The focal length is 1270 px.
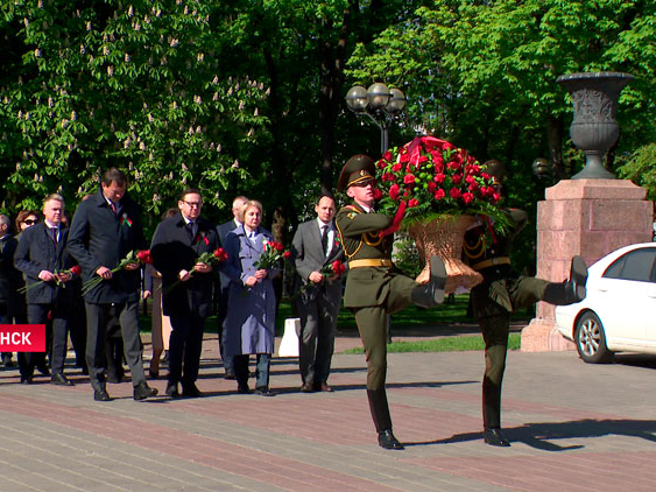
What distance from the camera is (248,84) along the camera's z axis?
2617 cm

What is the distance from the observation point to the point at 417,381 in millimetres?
13486

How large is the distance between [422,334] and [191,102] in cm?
678

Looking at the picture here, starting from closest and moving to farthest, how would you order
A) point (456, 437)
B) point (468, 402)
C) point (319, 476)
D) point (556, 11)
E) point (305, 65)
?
1. point (319, 476)
2. point (456, 437)
3. point (468, 402)
4. point (556, 11)
5. point (305, 65)

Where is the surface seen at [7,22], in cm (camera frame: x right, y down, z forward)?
(-574, -400, 2297)

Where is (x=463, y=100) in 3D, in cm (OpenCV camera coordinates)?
(360, -387, 3382)

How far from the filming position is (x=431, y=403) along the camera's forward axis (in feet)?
36.7

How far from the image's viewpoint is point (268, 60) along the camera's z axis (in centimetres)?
3406

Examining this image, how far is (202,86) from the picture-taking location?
25.4m

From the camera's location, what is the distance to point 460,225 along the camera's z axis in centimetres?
807

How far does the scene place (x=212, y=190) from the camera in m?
24.8

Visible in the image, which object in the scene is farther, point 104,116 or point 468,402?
point 104,116

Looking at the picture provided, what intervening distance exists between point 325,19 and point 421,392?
1985cm

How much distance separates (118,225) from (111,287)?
557 millimetres

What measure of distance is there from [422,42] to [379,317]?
80.1ft

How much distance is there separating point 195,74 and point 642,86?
33.7 feet

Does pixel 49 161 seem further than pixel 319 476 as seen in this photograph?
Yes

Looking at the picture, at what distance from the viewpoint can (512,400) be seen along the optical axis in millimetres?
11472

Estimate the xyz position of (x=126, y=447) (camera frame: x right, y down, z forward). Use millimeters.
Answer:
(-1325, 1322, 8409)

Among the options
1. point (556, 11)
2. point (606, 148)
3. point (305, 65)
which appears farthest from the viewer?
point (305, 65)

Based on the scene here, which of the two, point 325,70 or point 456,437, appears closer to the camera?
point 456,437

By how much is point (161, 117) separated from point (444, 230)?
651 inches

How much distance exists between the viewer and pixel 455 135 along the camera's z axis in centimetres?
3607
